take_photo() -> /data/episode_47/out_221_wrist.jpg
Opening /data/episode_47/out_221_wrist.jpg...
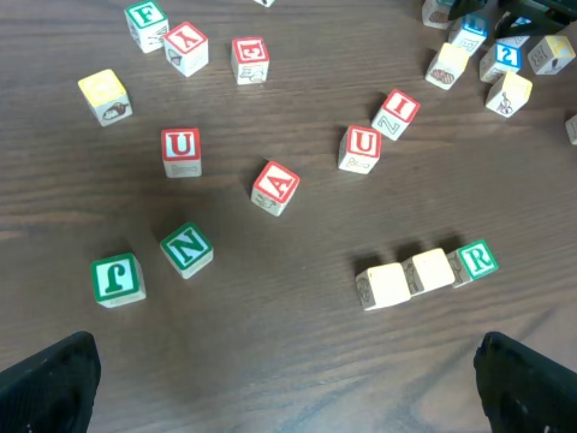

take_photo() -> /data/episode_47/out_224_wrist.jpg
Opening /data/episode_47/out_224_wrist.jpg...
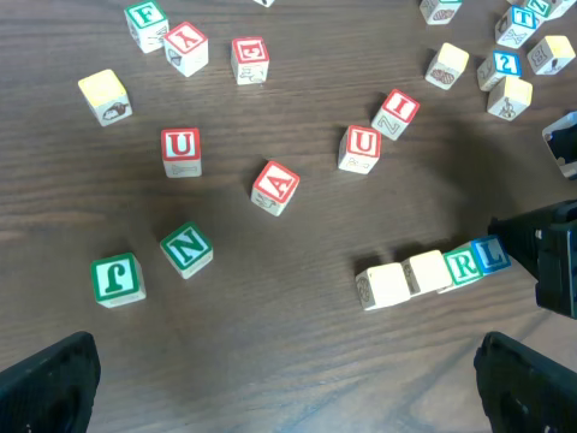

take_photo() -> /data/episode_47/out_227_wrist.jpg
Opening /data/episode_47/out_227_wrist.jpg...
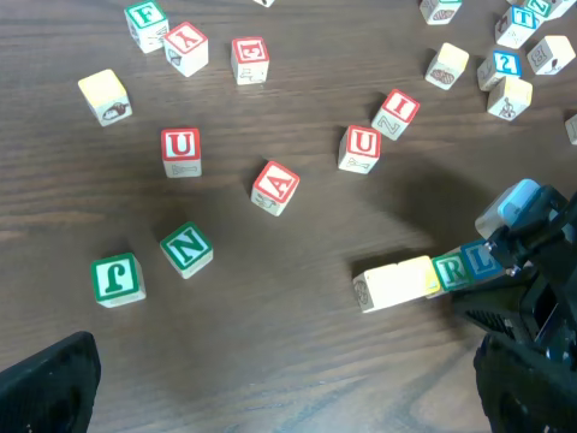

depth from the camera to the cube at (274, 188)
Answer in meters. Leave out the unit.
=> 0.315
